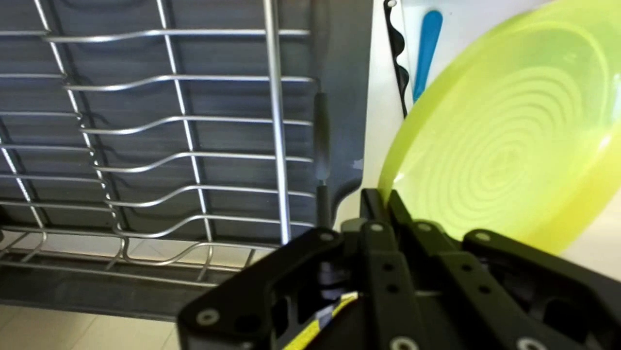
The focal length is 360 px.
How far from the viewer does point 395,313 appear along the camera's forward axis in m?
0.077

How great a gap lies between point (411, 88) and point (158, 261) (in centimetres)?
35.1

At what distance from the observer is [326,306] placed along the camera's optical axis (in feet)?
0.403

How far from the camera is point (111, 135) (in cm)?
29.5

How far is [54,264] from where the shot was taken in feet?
1.117

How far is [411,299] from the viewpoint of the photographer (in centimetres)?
8.4

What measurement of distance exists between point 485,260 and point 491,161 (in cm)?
9.5

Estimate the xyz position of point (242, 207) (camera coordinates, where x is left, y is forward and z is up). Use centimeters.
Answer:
(6.2, 31.5, -2.8)

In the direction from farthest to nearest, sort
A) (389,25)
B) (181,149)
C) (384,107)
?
(384,107), (389,25), (181,149)

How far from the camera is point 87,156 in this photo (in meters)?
0.307

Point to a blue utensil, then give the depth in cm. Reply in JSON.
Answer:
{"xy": [428, 53], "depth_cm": 43.1}

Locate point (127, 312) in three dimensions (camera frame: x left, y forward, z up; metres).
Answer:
(0.155, 0.299, -0.114)

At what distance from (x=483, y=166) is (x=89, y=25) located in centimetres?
27.9

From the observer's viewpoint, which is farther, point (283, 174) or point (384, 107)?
point (384, 107)

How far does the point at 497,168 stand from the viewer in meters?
0.198

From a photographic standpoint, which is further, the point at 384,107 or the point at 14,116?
the point at 384,107

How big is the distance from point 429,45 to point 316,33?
22.7 centimetres

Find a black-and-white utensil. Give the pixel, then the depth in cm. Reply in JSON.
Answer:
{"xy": [400, 53], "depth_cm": 43.4}

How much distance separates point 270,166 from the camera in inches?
11.54
